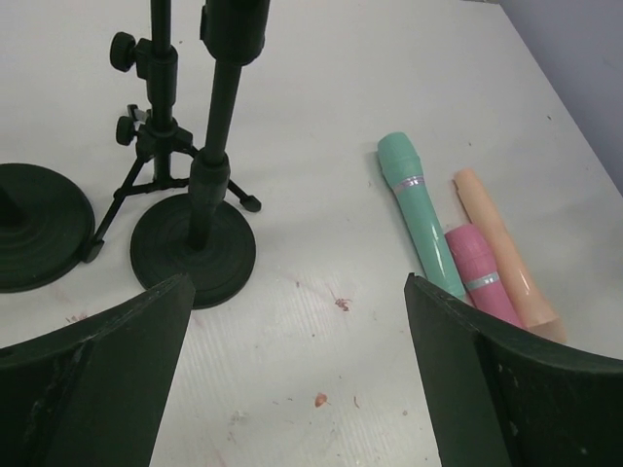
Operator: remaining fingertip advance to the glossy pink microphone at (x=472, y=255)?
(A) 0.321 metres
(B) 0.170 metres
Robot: (B) 0.170 metres
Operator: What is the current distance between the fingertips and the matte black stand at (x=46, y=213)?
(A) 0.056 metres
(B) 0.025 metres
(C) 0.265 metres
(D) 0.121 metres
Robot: (C) 0.265 metres
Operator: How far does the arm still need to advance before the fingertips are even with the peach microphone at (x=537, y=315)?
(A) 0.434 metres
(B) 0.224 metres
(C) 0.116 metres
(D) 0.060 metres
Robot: (C) 0.116 metres
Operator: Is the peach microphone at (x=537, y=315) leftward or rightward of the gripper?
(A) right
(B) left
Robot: (A) right
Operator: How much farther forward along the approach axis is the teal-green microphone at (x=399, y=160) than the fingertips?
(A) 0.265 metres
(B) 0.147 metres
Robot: (A) 0.265 metres
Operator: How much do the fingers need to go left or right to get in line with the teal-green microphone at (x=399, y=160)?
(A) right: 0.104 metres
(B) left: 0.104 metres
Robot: (A) right: 0.104 metres
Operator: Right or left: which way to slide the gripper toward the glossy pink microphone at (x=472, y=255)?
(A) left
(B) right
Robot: (B) right
